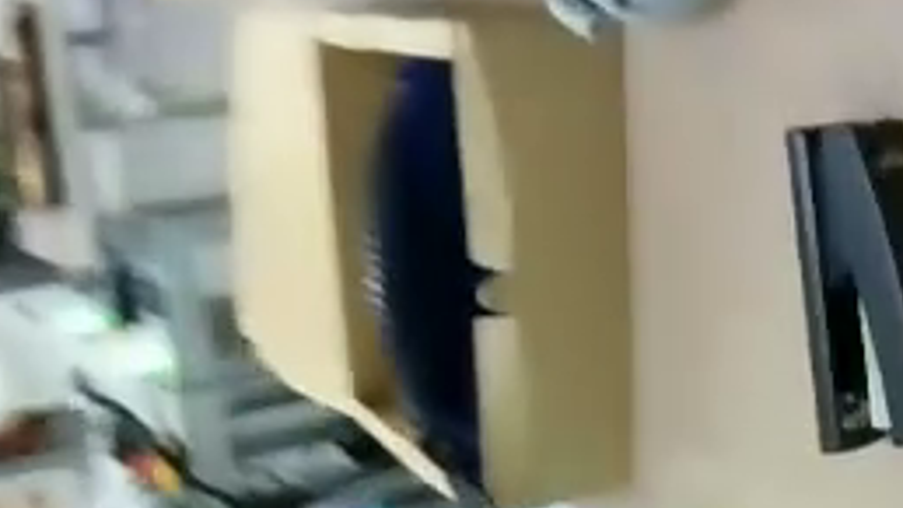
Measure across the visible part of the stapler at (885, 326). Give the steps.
Physical span ≈ 11.4 cm
Edge pixels: (862, 119), (899, 446)
Apparent span = √((899 − 862)² + (446 − 119)²) = 329 px
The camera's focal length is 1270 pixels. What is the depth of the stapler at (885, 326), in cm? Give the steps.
Depth = focal length × physical span / apparent span = 1270 × 11.4 / 329 = 44.0 cm
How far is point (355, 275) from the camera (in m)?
0.744
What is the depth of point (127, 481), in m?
2.698
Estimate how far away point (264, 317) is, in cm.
87.4
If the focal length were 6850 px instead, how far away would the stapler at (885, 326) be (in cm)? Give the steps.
Depth = focal length × physical span / apparent span = 6850 × 11.4 / 329 = 237.4 cm
